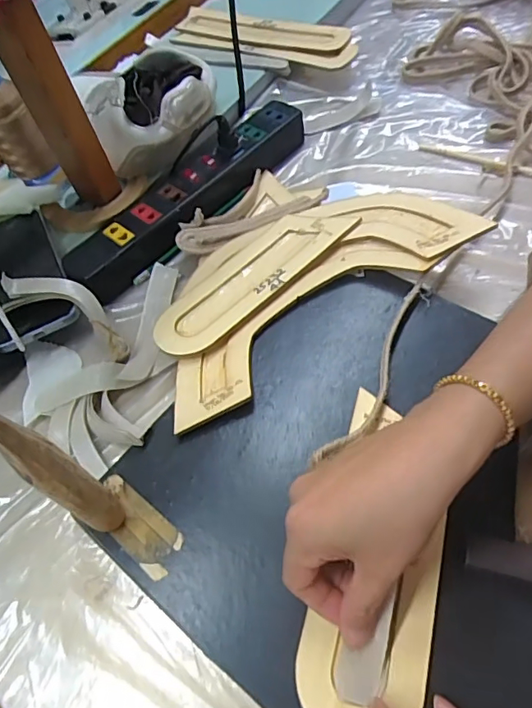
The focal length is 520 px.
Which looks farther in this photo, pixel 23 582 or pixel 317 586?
pixel 23 582

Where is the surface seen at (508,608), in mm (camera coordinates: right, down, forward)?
(135, 142, 292)

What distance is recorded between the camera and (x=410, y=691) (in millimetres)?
278

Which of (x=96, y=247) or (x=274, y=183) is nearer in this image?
(x=96, y=247)

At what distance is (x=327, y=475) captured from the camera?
273 mm

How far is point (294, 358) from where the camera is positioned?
406 millimetres

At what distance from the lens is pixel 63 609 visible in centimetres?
34.6

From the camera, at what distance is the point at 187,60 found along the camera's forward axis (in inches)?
21.18

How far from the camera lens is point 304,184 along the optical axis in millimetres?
537

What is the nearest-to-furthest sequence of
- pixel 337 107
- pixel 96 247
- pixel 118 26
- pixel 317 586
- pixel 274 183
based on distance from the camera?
pixel 317 586 < pixel 96 247 < pixel 274 183 < pixel 337 107 < pixel 118 26

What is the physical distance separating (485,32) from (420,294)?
0.41 meters

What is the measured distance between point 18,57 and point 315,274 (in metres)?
0.30

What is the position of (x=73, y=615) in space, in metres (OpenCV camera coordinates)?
(-0.127, 0.173, 0.342)

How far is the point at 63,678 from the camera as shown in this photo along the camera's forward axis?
0.33 meters

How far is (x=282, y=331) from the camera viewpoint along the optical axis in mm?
417

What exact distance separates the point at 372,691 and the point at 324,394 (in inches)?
7.28

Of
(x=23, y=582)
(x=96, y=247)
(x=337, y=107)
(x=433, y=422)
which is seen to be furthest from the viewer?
(x=337, y=107)

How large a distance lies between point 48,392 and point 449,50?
61.7cm

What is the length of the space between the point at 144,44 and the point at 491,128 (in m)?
0.46

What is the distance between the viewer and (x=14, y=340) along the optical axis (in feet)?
1.43

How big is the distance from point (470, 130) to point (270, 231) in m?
0.26

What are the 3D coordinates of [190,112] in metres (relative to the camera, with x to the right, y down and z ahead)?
(-0.079, -0.250, 0.527)

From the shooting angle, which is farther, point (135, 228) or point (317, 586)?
point (135, 228)
